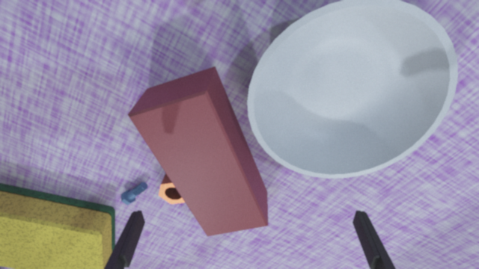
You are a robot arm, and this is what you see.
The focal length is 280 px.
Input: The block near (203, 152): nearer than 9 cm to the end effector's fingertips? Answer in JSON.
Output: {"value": true}
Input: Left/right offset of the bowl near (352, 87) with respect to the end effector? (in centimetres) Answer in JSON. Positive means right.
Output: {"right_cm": 5.4}
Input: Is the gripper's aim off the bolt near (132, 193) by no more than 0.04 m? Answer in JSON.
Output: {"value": false}
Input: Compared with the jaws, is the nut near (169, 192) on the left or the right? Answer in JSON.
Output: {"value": "left"}
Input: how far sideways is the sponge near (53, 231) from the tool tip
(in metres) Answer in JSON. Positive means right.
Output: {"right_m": -0.135}
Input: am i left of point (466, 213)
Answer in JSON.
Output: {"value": true}
